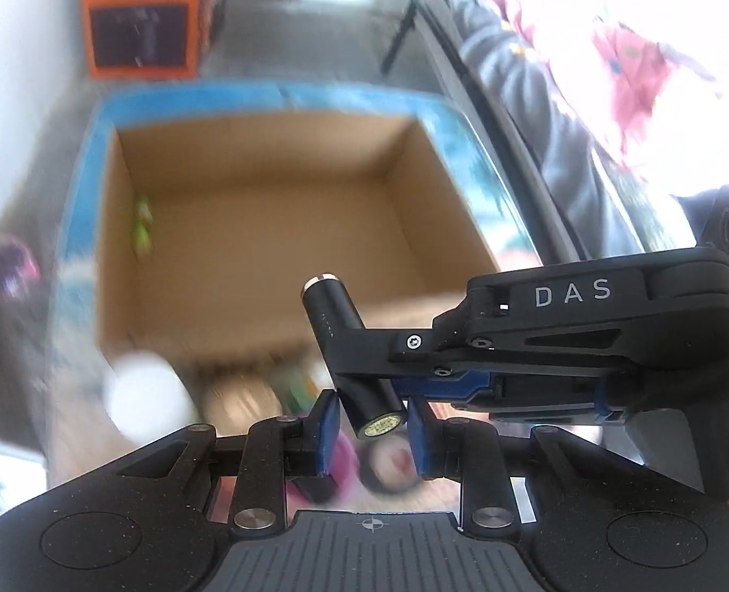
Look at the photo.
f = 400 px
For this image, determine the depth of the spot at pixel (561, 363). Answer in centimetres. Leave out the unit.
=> 10.1
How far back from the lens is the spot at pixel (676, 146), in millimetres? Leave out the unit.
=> 566
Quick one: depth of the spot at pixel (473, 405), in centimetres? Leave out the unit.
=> 13.9
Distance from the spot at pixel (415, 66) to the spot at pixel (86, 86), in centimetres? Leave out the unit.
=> 125.2
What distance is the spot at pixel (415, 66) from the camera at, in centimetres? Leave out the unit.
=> 142.8
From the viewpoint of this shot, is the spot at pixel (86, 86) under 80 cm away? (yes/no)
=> No
